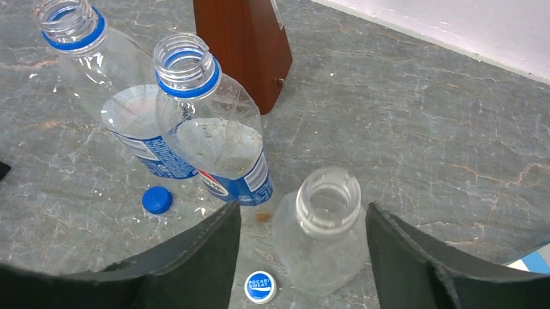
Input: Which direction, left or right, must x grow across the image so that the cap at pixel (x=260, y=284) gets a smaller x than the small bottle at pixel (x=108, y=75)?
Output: left
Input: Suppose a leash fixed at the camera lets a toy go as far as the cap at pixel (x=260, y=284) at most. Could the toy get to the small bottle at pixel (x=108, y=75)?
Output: yes
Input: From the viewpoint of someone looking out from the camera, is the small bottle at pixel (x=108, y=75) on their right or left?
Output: left
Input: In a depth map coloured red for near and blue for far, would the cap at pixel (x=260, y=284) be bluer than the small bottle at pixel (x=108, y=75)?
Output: yes
